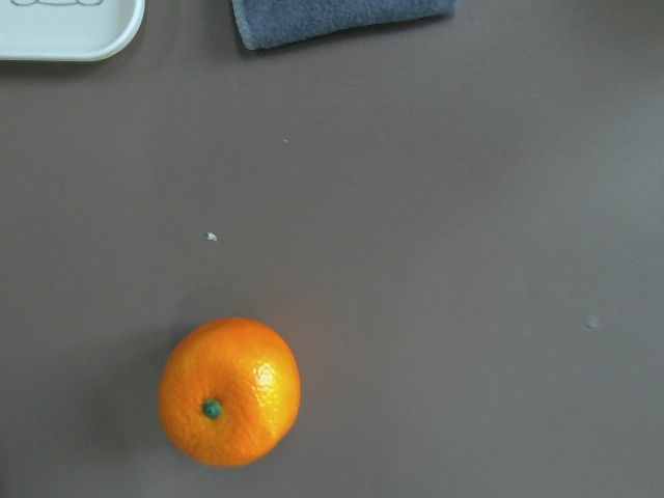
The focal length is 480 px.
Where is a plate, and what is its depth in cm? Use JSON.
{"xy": [39, 30], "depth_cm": 29.0}
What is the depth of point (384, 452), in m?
0.277
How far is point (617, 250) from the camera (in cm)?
26.4
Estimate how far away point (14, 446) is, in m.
0.299
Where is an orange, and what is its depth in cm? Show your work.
Pixel: (229, 389)
Opposite edges: (229, 319), (229, 466)
Apparent span = 466 - 319 = 147 px
Real span ≈ 7.0 cm
Distance from the camera = focal length * real span / apparent span = 480 * 7.0 / 147 = 22.9 cm
